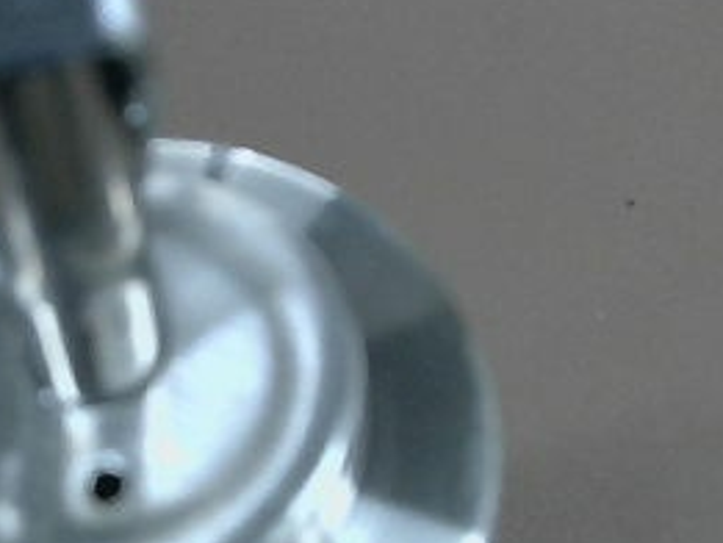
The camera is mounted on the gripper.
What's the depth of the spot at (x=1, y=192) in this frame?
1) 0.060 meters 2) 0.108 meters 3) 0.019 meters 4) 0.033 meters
1
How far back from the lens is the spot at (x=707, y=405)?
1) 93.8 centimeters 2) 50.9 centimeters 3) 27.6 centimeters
3
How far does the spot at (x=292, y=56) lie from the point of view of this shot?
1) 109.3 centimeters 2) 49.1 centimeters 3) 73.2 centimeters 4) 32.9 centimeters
4
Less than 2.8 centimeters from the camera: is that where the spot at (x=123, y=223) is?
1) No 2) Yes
1
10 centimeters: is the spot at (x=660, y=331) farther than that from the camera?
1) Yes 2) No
1
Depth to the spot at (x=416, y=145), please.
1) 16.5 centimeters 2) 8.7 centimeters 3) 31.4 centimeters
3
